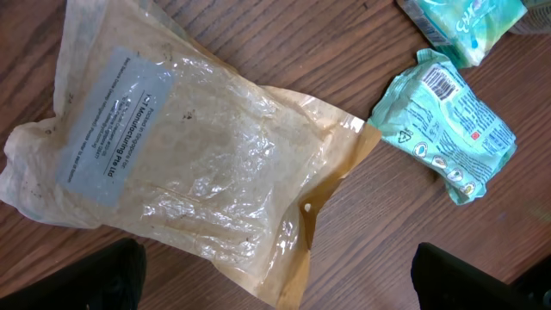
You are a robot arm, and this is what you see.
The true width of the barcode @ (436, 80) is 15 mm.
